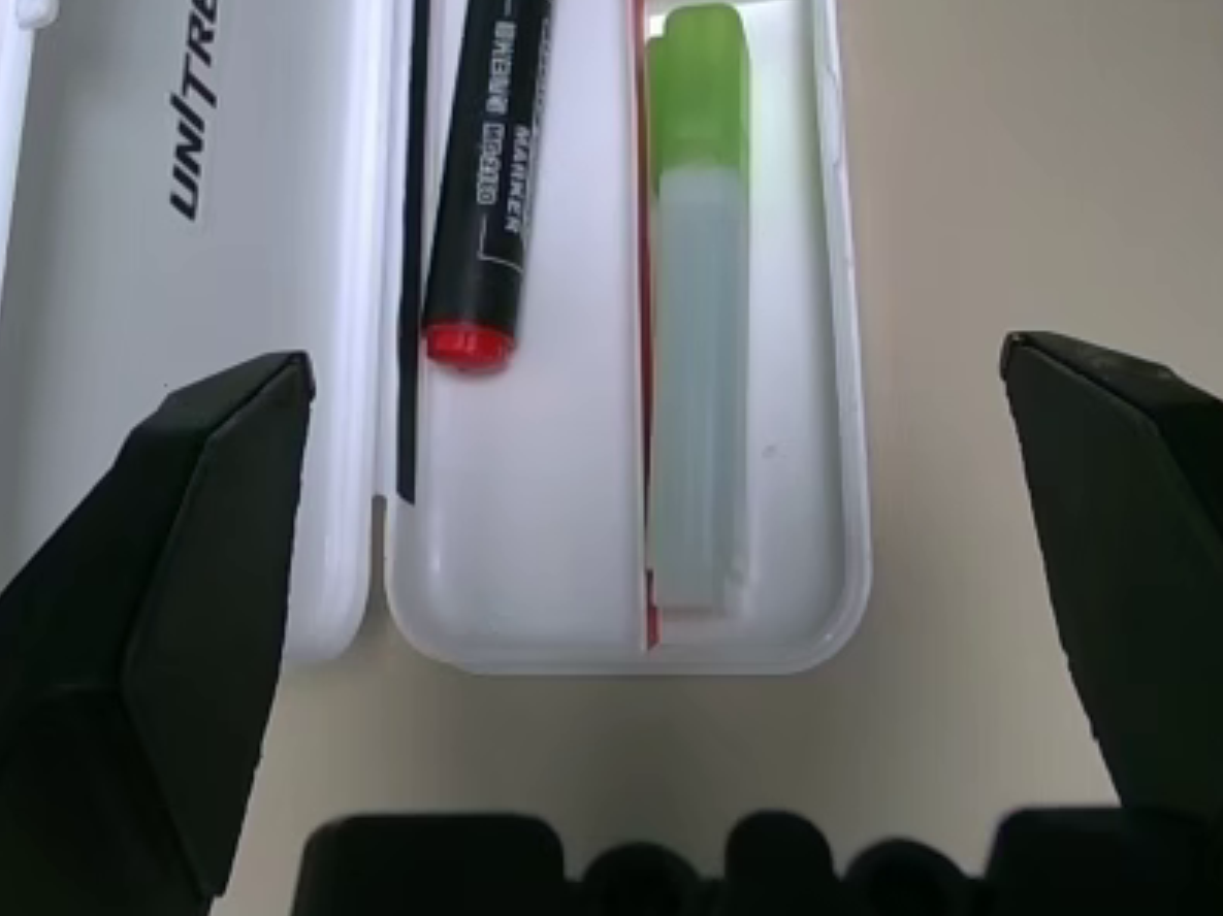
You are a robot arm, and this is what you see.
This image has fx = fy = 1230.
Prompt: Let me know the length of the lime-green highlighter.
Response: 11 cm

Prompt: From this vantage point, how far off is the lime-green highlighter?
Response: 22 cm

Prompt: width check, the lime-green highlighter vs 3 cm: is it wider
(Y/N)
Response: N

